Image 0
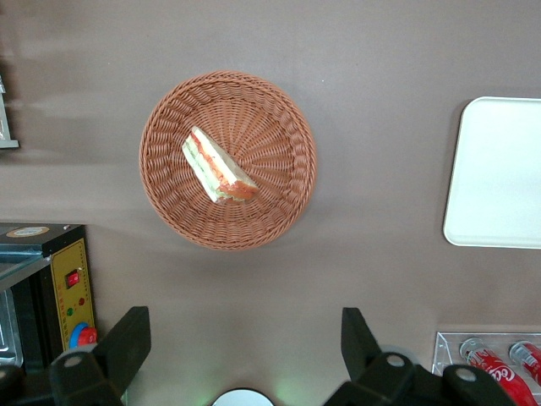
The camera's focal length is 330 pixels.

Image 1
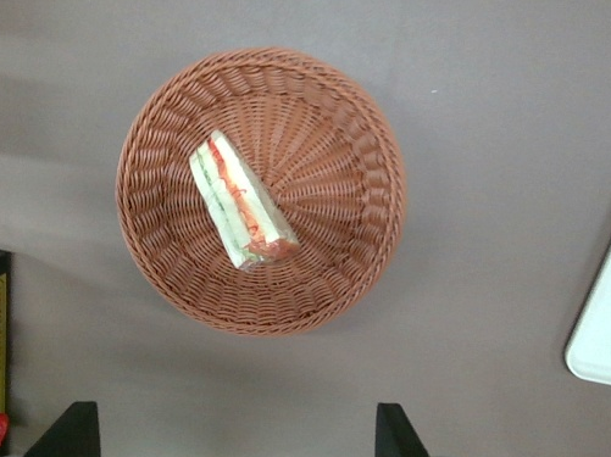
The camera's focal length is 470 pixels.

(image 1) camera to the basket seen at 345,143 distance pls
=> 51.2 centimeters
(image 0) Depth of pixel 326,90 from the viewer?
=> 56.0 centimeters
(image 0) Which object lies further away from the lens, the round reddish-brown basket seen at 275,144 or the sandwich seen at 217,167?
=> the round reddish-brown basket
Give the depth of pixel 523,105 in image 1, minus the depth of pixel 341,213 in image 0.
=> -9.1 centimeters
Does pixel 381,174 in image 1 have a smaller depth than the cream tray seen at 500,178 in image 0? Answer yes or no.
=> yes
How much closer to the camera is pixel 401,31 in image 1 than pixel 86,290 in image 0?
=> 12.7 centimeters
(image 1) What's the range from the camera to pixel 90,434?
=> 13.7 centimeters
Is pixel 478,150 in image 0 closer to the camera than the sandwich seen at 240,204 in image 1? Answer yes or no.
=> no
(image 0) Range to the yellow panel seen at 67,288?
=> 56.6 centimeters
